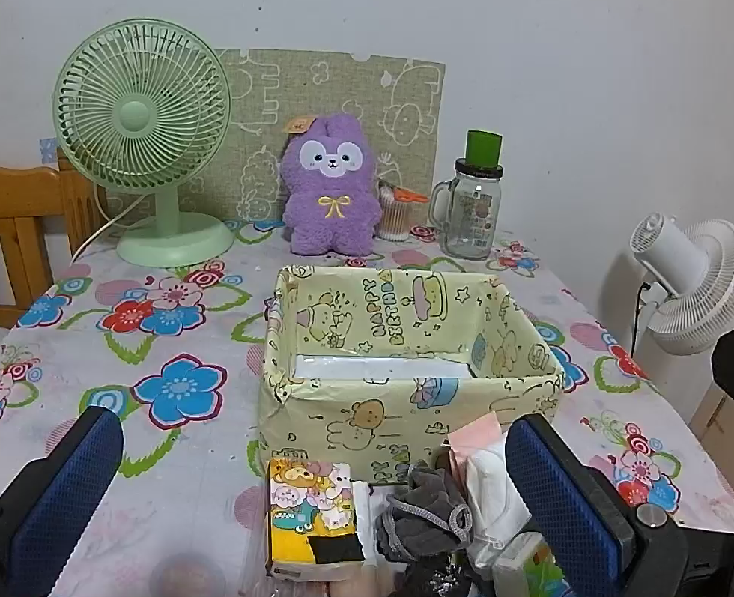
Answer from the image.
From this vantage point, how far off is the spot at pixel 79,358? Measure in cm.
~38.2 cm
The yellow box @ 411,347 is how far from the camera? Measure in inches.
~16.6 in
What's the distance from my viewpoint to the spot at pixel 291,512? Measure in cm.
~23.3 cm
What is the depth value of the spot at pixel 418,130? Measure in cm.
~72.1 cm
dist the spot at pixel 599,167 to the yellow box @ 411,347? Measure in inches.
~25.0 in
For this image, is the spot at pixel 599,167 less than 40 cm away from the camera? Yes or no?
no
